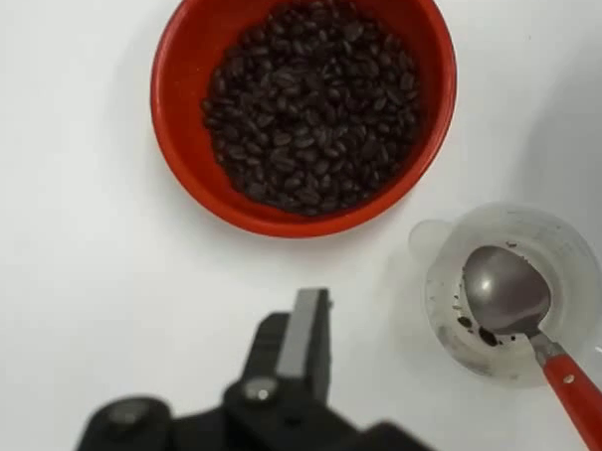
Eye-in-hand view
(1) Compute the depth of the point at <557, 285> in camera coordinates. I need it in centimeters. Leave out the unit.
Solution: 38.5
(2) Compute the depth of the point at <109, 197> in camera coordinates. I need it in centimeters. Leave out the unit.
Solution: 45.8
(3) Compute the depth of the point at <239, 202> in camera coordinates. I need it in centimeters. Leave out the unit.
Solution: 40.5
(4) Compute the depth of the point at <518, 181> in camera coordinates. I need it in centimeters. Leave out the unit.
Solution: 40.2
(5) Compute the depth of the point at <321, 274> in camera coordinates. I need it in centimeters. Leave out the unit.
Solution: 42.2
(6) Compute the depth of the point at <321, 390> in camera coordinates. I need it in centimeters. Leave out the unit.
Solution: 12.8
